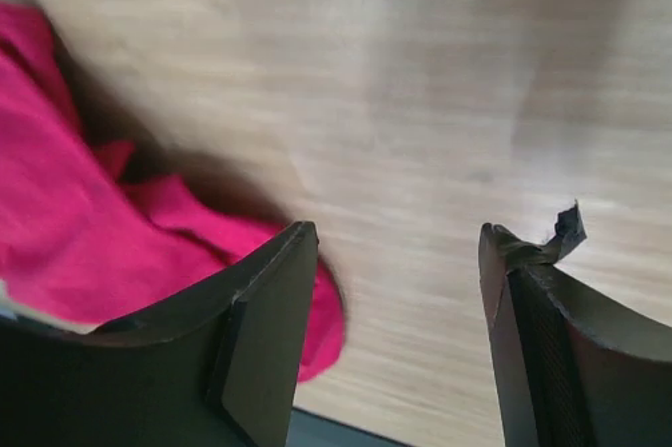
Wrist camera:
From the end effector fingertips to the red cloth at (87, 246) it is 14.8 centimeters.
